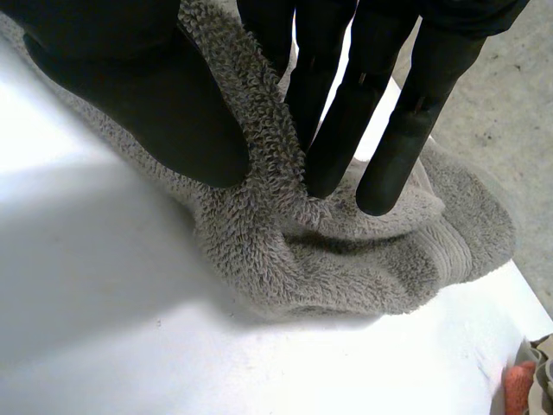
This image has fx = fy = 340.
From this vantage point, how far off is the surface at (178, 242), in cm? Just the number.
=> 16.5
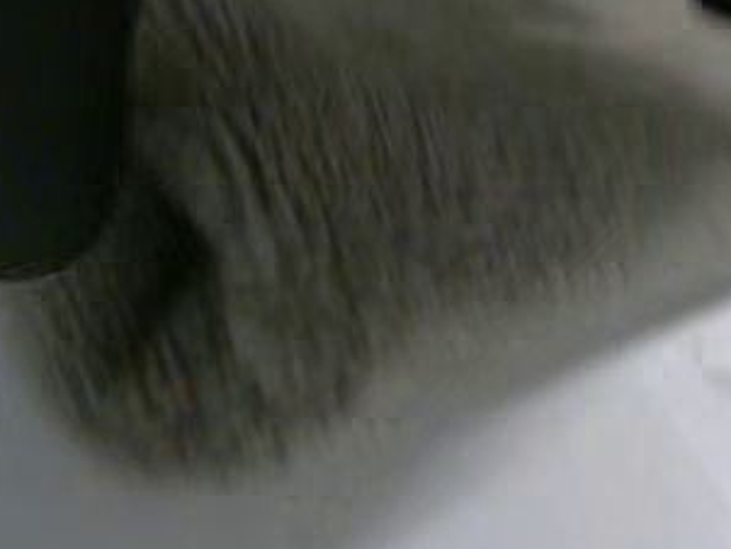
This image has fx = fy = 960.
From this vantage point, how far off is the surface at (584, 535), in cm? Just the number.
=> 16.3
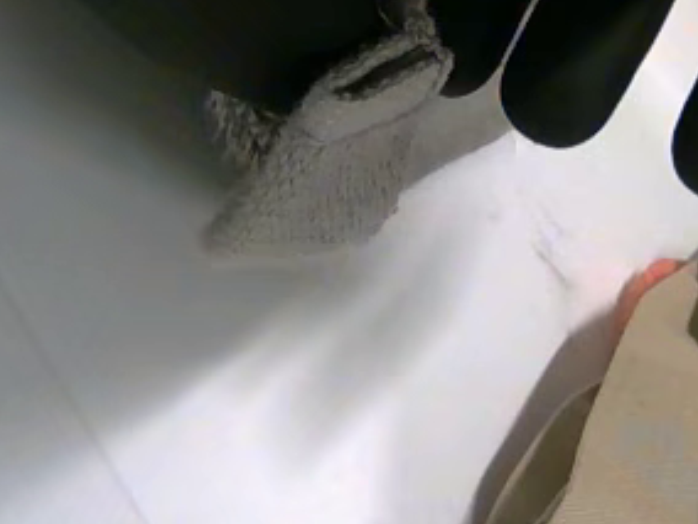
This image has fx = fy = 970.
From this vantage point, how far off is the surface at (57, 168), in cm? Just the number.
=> 16.7
